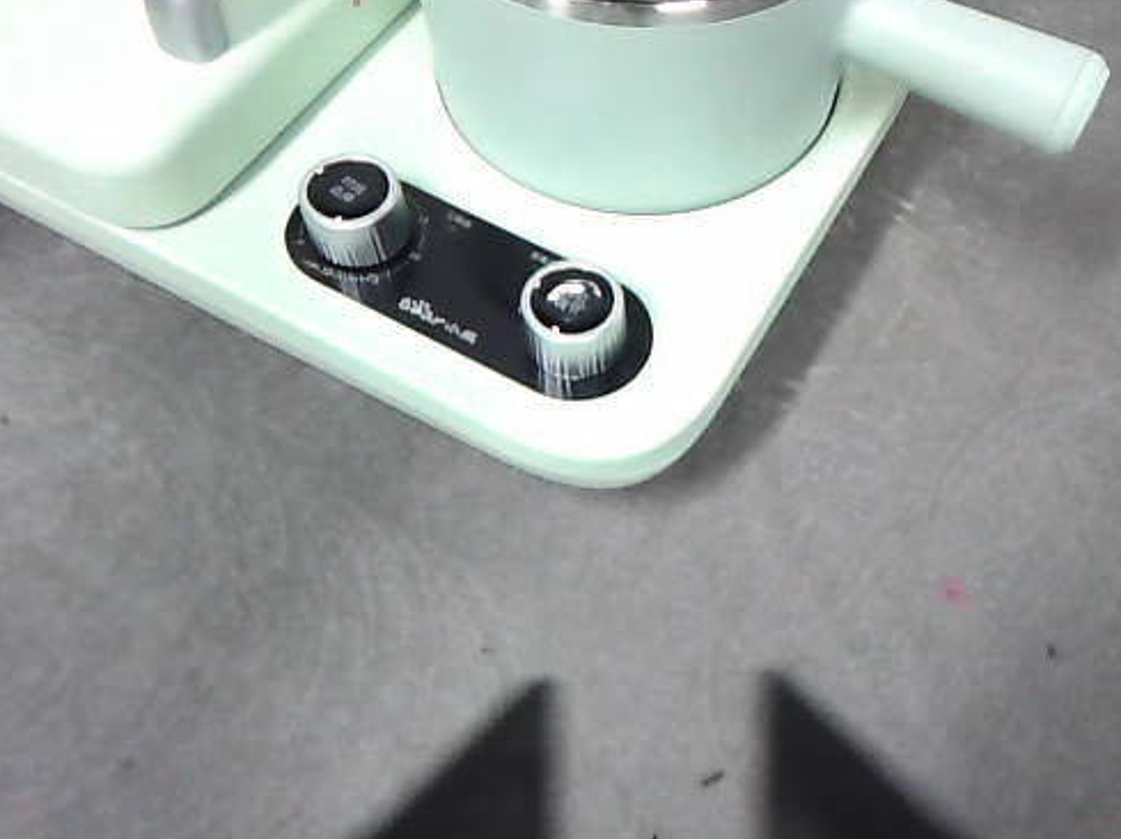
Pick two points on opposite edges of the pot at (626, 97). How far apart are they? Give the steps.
Actual size ≈ 21.7 cm
Edges: (434, 64), (1103, 64)
Apparent size = 1103 - 434 = 669 px
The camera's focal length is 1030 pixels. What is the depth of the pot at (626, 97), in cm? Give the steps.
Depth = focal length × actual size / apparent size = 1030 × 21.7 / 669 = 33.4 cm
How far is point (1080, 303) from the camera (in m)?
0.421
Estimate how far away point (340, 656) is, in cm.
34.4
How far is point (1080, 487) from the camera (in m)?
0.382
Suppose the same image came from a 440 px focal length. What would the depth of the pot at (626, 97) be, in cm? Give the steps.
Depth = focal length × actual size / apparent size = 440 × 21.7 / 669 = 14.3 cm
